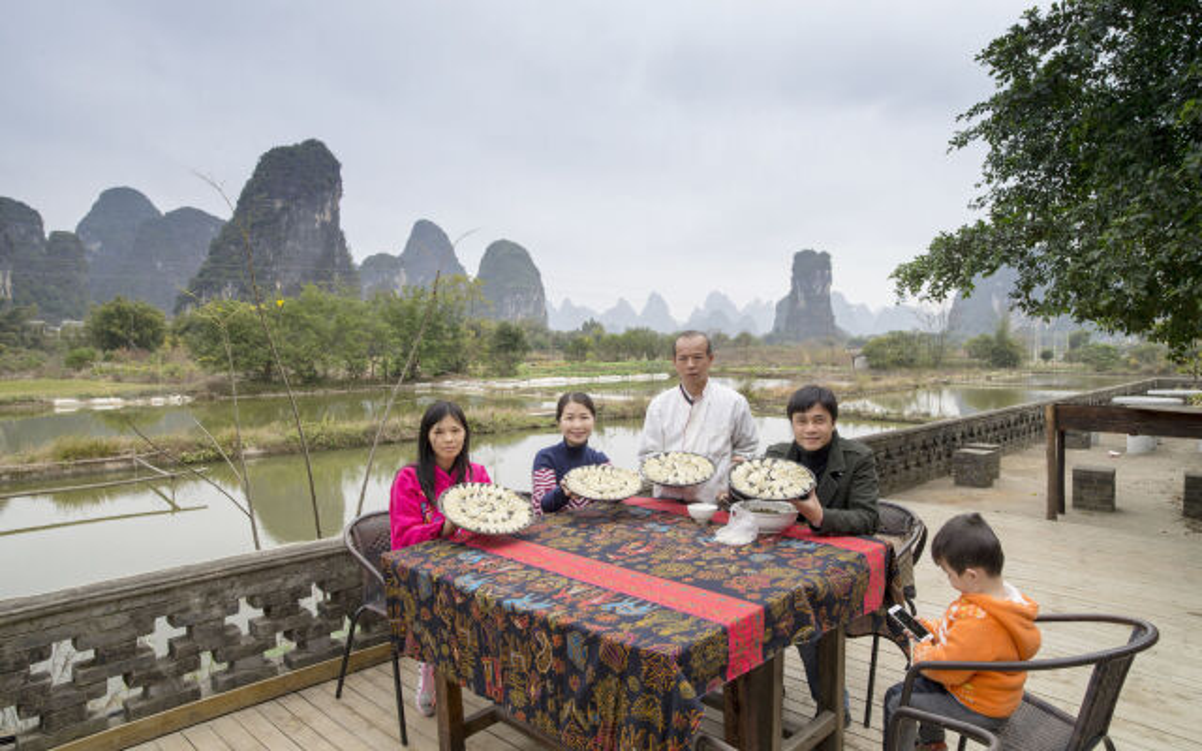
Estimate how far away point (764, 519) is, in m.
2.133
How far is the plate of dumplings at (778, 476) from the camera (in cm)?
213.5
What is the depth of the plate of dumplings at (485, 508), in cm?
223.0
